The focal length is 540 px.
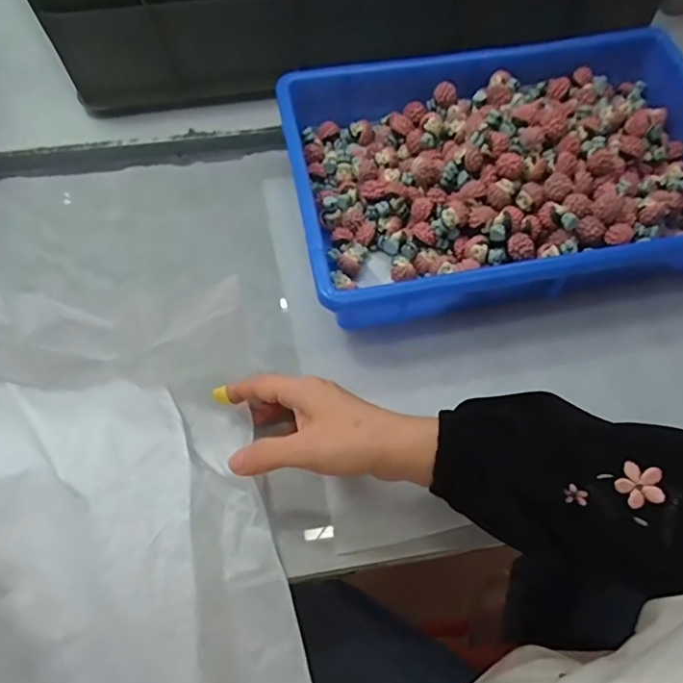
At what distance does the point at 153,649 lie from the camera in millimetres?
291

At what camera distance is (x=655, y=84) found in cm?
52.3

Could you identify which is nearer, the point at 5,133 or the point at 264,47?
the point at 264,47

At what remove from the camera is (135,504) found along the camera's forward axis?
1.092 ft

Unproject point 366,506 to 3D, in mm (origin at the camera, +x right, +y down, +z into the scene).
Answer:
(18, 117, 371)

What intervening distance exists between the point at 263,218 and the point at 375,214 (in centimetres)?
10.4

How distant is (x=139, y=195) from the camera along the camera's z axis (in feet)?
1.671

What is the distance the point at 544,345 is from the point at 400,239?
0.481ft

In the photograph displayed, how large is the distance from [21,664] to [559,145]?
0.504 metres

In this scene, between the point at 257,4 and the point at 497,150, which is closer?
the point at 497,150

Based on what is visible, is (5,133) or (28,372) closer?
(28,372)

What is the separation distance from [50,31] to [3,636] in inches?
18.63

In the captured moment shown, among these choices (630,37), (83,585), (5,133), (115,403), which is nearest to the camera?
(83,585)

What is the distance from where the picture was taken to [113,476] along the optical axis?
342 millimetres

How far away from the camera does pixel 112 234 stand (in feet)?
1.598

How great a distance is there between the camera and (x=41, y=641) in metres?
0.304

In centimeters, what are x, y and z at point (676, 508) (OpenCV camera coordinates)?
(18.0, 9.0, 27.5)

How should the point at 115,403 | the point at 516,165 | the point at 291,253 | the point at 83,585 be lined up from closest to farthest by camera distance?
the point at 83,585, the point at 115,403, the point at 516,165, the point at 291,253

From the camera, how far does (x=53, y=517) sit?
332mm

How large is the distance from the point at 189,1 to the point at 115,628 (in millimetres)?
490

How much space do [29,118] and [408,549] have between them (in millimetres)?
630

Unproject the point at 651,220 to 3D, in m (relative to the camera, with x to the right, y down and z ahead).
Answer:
(0.245, -0.094, 0.424)

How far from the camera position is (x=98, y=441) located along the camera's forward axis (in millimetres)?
356
